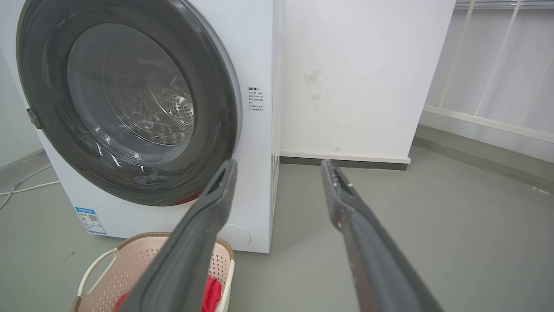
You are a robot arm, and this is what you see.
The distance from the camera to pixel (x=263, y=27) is 38.3 cm.
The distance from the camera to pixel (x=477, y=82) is 126.0 cm.
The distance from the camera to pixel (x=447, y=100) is 138.0 cm.
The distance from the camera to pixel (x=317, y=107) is 106.4 cm.
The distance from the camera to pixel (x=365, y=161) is 116.2 cm.
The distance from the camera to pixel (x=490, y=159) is 116.2 cm.
